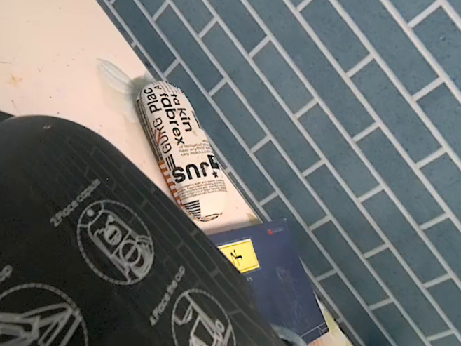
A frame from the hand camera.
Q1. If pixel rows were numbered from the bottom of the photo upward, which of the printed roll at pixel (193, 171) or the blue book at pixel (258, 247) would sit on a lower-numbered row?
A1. the blue book

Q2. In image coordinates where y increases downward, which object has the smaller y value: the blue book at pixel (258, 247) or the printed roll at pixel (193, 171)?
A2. the printed roll

